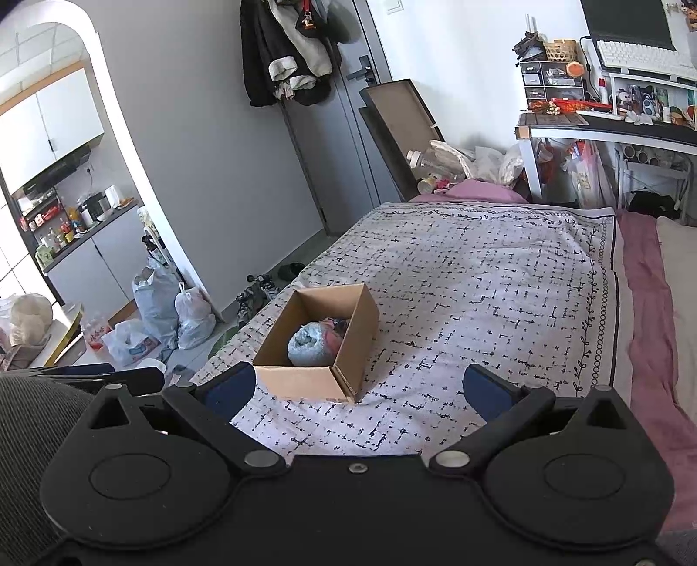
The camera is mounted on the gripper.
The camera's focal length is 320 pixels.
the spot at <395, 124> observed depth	1120 millimetres
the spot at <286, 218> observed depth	1910 millimetres
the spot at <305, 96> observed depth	1435 millimetres
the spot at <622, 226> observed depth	579 millimetres
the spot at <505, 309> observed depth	534 millimetres
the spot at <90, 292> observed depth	1918 millimetres
